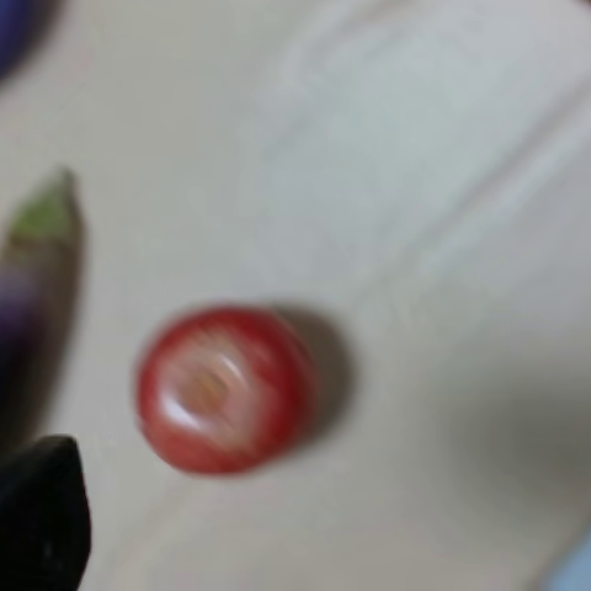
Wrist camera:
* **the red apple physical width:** 7.1 cm
